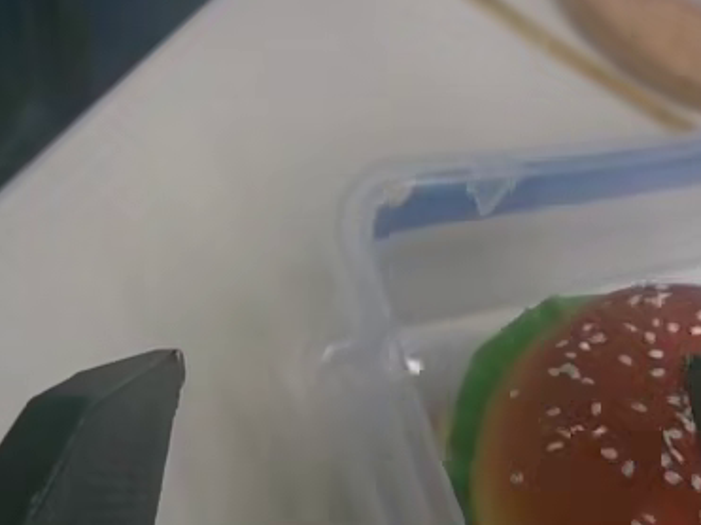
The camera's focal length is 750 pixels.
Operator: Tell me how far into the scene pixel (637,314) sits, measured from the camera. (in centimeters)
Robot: The depth is 13.9 cm.
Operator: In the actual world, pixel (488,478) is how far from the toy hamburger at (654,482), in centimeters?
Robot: About 3.3 cm.
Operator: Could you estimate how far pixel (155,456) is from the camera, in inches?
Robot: About 3.5 in.
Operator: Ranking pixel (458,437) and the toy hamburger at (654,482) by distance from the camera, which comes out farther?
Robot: It's pixel (458,437).
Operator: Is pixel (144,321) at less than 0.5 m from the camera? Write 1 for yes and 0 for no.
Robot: 1
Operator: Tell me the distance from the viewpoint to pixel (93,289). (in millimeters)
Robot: It's about 190 mm away.
